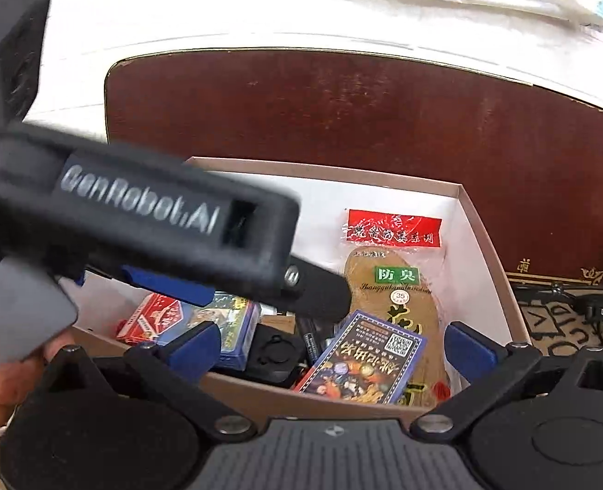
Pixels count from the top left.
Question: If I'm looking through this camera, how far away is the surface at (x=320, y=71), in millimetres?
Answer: Maybe 320 millimetres.

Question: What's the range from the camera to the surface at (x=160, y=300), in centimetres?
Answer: Maybe 26 centimetres.

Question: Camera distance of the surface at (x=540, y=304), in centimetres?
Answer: I'd estimate 34 centimetres.

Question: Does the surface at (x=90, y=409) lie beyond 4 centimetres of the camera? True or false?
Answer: True.

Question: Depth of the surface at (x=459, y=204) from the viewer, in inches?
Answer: Around 13 inches.

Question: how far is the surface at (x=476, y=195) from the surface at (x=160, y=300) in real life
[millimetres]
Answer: Approximately 333 millimetres.

